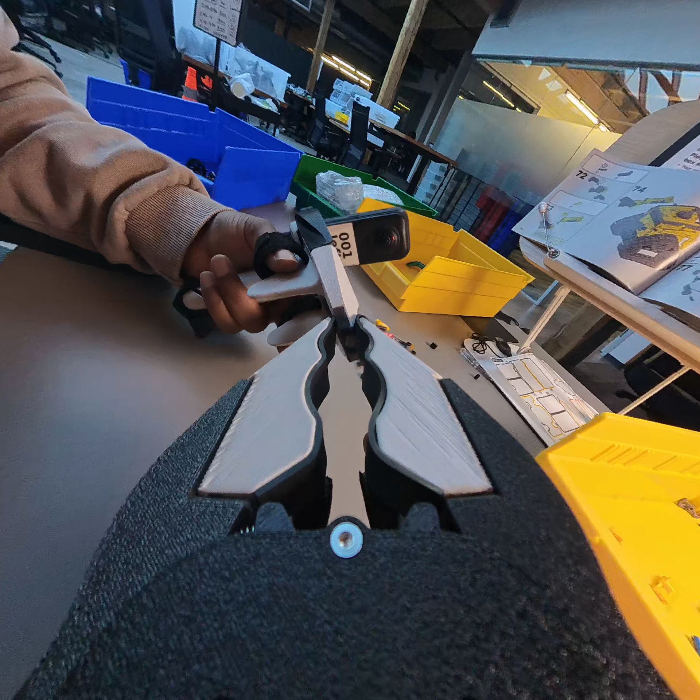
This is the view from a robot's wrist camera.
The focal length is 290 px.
What's the extra depth of pixel x=551, y=101 beyond pixel x=138, y=16 in centimeters? Answer: 130.4 centimetres
Pixel x=404, y=45 or pixel x=15, y=347: which one is farther away from the camera? Answer: pixel x=404, y=45
Is pixel x=685, y=568 at less than 10 centimetres from the camera? Reply YES or NO. Answer: NO
Tell me how far into the scene pixel x=276, y=372 sits, measured from the camera. [centimeters] Answer: 9.8 centimetres
Pixel x=15, y=347 is how far from pixel x=276, y=372 in centimeters? Answer: 22.1 centimetres
How far away from the viewer does pixel x=434, y=455 sit in centimeters? Answer: 7.1 centimetres
